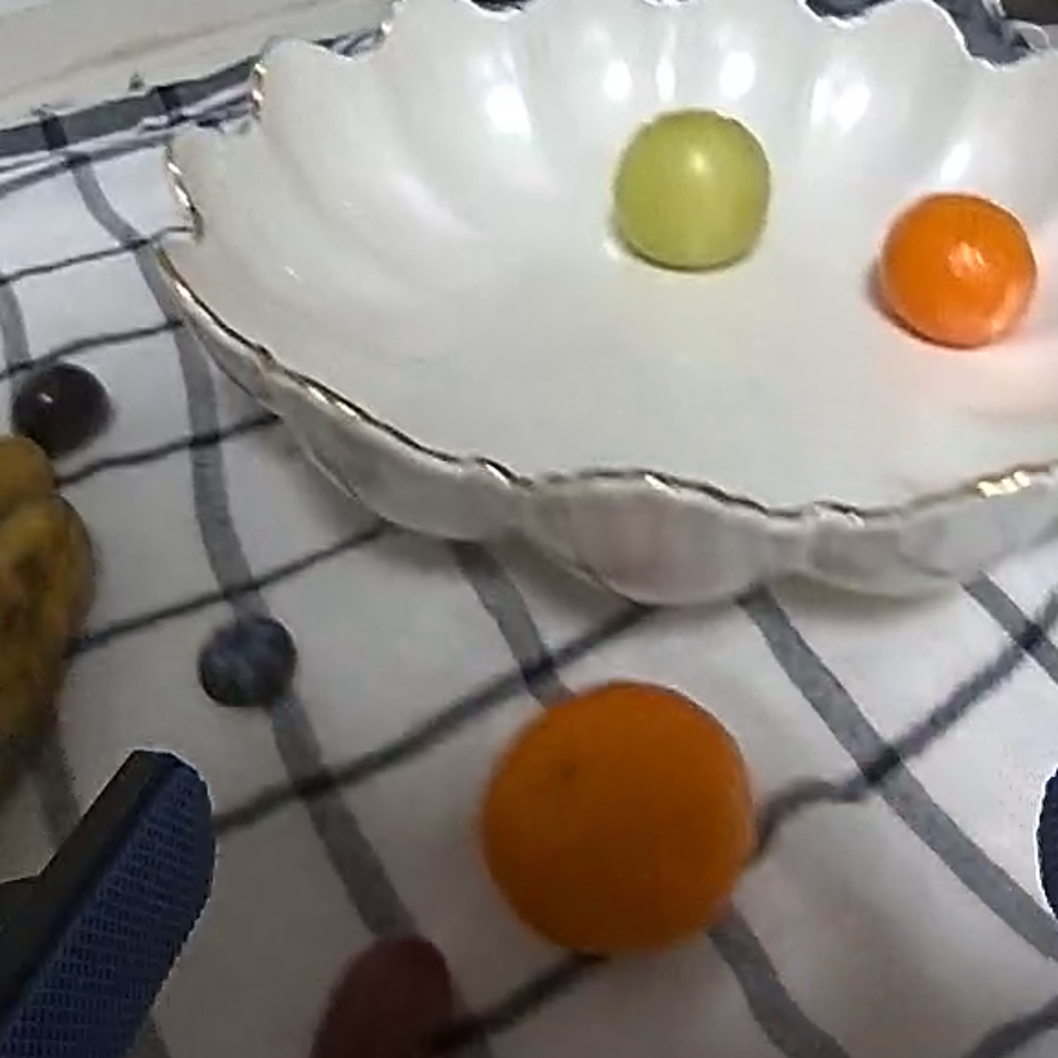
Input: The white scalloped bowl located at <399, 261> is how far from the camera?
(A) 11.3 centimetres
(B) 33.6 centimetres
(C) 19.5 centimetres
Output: (B)
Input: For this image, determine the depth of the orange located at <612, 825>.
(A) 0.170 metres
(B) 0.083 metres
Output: (A)
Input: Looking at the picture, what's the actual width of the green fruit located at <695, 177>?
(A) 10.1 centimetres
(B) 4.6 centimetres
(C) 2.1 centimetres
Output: (B)
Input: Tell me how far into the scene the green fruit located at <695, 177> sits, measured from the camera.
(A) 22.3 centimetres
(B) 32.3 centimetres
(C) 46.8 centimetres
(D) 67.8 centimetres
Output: (B)
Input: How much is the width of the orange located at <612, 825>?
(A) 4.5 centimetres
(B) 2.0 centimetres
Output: (A)
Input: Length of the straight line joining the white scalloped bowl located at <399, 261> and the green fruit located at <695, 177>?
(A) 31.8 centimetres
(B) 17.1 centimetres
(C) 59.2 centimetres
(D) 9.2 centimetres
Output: (D)
